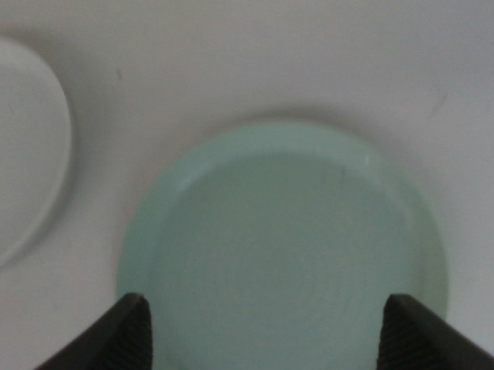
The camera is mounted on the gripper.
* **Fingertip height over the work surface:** 17.5 centimeters
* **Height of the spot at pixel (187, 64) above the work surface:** 0.0 centimeters
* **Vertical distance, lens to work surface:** 29.6 centimeters
